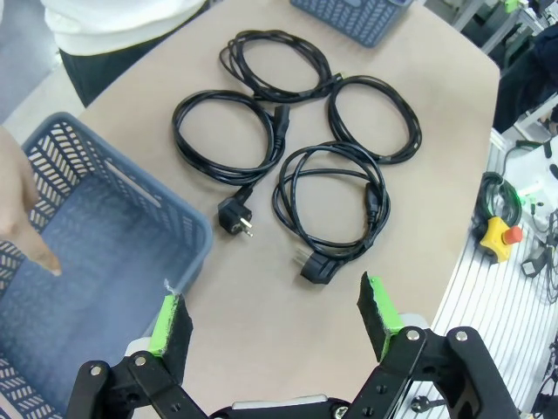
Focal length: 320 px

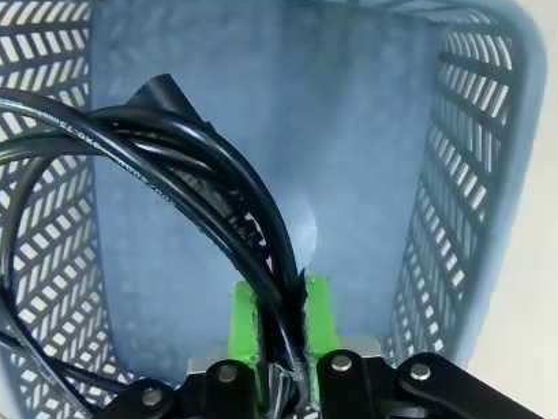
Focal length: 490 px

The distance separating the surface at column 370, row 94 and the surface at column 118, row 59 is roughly 14.9 cm.
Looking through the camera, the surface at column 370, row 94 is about 26.4 cm away.
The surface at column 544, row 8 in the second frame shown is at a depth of 23.1 cm.
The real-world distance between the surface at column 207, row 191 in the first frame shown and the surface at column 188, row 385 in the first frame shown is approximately 24.1 cm.
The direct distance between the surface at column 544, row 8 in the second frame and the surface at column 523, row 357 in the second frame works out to 24.4 cm.
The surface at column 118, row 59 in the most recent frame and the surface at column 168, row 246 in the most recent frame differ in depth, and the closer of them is the surface at column 118, row 59 in the most recent frame.
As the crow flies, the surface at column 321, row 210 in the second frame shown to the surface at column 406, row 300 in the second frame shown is 7.5 cm.
